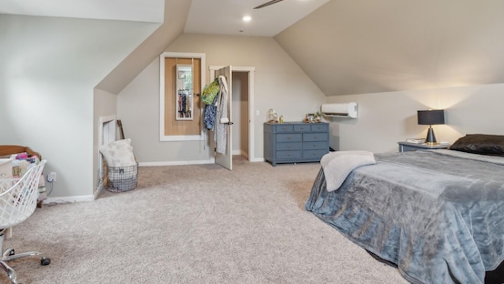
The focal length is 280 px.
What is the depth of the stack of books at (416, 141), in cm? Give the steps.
Edges: (405, 140), (424, 141)
True span: about 29.2 cm
Span in the image = sqrt((424 - 405)^2 + (141 - 140)^2) = 19 px
Depth = focal length * true span / span in the image = 280 * 29.2 / 19 = 430.3 cm
